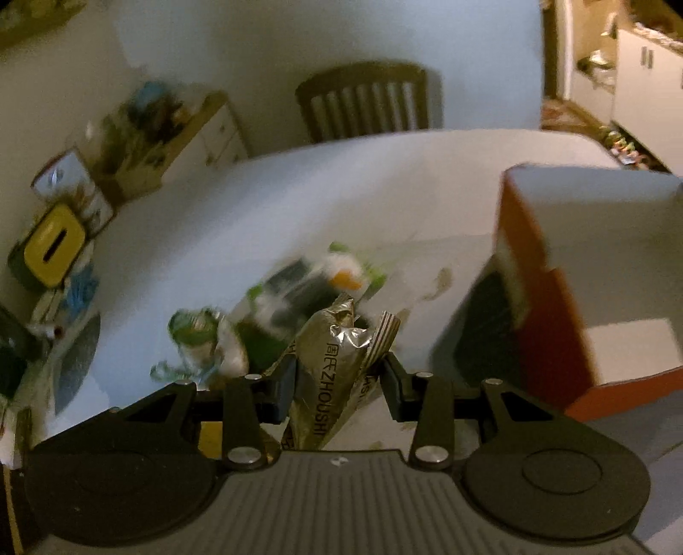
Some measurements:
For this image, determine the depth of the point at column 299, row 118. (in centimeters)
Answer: 115.1 cm
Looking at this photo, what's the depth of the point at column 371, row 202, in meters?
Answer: 0.435 m
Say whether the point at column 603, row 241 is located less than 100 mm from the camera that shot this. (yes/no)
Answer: No
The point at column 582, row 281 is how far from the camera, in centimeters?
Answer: 27.6 cm
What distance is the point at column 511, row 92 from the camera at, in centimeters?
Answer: 99.0 cm
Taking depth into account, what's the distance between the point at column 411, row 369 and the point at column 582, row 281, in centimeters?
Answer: 21.7 cm
